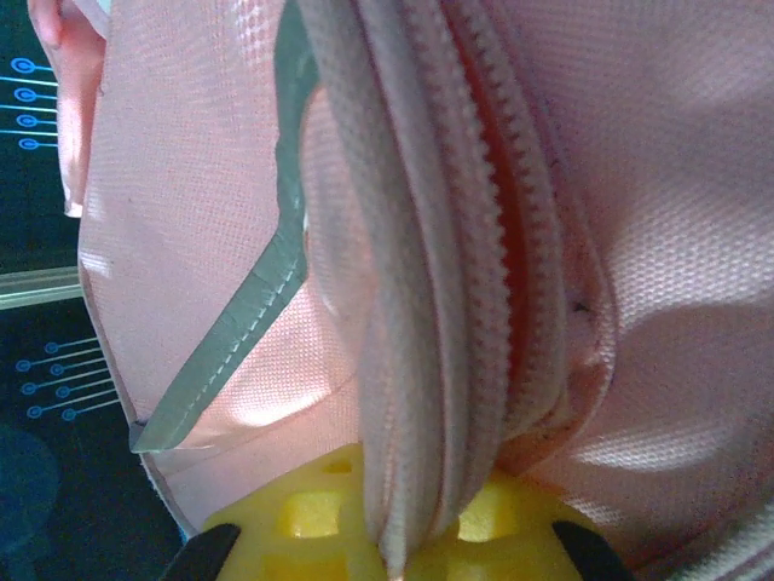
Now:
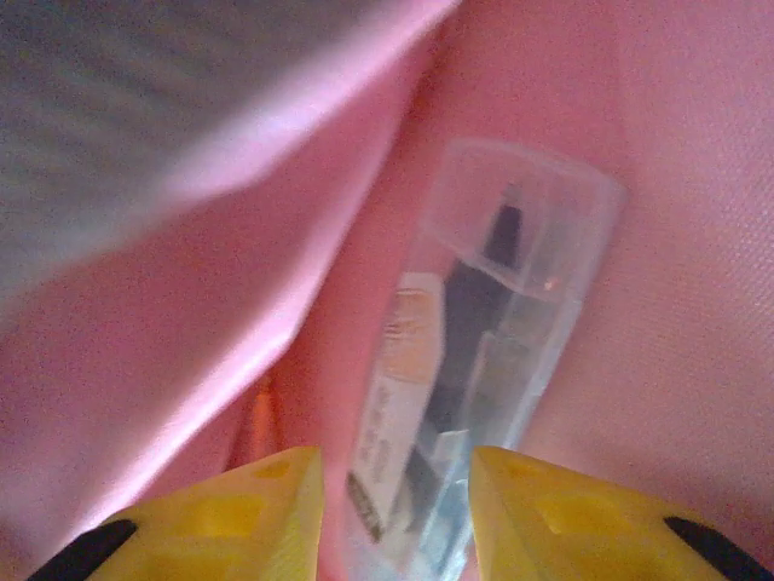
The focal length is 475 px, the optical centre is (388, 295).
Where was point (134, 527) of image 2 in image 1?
on the gripper
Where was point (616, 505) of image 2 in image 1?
on the gripper
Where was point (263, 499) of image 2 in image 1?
on the gripper
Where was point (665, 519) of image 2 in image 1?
on the gripper
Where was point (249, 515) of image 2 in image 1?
on the gripper
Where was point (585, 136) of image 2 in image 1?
out of view
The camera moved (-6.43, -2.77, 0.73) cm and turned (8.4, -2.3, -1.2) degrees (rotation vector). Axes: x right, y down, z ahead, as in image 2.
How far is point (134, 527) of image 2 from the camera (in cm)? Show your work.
In image 1: it moves with the camera, so can't triangulate
Depth by eye ≈ 6.3 cm
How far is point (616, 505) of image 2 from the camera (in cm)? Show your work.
In image 1: it moves with the camera, so can't triangulate
Depth by eye ≈ 6.7 cm
